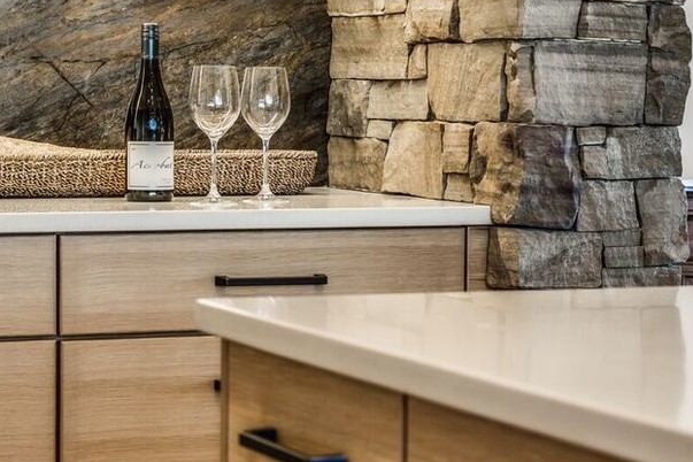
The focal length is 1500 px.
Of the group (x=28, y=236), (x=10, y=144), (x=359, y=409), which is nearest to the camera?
(x=359, y=409)

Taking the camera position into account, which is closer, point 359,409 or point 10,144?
point 359,409

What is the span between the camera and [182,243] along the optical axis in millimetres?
2525

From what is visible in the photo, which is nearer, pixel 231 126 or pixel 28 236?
pixel 28 236

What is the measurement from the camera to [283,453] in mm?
1292

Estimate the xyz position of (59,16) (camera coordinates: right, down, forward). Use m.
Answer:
(-0.58, -0.44, 3.06)

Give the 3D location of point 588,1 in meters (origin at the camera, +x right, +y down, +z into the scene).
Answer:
(0.44, -0.42, 2.71)

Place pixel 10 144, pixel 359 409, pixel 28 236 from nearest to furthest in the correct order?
pixel 359 409
pixel 28 236
pixel 10 144

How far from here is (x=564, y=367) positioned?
1.09 m

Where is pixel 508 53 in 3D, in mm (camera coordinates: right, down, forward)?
(289, -317, 2668)

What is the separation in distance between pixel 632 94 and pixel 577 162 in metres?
0.18

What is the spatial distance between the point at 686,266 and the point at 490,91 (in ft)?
5.16

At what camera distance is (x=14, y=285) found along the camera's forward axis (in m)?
2.44

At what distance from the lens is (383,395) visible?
120 centimetres

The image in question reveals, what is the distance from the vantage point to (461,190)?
2809 mm

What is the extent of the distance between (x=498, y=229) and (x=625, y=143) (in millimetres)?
291

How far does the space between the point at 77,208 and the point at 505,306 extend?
124cm

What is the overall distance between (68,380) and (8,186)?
47 centimetres

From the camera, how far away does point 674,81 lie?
110 inches

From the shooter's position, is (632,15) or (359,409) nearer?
(359,409)

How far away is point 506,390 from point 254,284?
1.59 metres

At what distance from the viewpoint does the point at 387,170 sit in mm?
3059

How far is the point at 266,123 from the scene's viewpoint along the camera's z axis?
9.33ft
